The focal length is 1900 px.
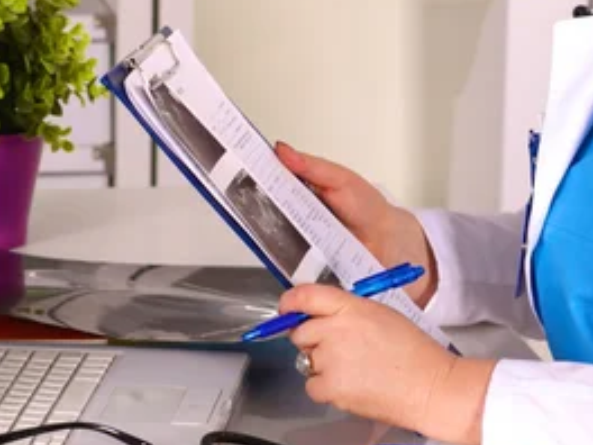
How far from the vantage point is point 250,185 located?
139cm

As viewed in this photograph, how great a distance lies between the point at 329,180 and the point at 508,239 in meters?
0.19

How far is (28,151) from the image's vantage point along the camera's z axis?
1.78 m

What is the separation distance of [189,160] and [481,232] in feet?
1.52

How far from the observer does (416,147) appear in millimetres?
3157

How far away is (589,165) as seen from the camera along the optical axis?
163cm

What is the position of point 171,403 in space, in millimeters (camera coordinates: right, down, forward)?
(-90, 130, 1375)

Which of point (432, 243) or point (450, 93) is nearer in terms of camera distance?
point (432, 243)

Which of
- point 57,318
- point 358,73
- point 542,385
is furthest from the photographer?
point 358,73

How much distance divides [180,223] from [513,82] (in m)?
1.06

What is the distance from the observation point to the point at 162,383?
1.41 m

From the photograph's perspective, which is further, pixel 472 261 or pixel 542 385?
pixel 472 261

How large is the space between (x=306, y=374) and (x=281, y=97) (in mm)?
1703

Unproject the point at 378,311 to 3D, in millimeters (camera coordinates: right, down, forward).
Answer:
(58, 62, 1346)

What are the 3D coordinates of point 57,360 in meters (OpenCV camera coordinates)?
(-0.18, 0.11, 1.45)

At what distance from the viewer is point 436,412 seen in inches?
52.0

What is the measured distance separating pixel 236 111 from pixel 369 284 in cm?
16

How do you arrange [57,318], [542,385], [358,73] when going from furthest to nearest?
[358,73], [57,318], [542,385]

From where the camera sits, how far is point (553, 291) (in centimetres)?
162

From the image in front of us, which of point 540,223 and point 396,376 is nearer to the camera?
point 396,376

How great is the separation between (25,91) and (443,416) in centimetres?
62

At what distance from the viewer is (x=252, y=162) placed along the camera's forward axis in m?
1.41

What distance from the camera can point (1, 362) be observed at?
144cm
